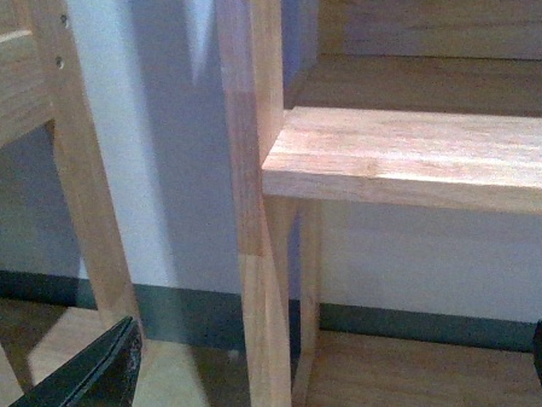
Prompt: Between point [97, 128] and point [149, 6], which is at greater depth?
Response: point [97, 128]

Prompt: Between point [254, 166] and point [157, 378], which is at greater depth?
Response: point [157, 378]

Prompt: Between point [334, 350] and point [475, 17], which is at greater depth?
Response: point [334, 350]

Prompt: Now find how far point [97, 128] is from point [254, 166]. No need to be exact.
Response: 0.44 m

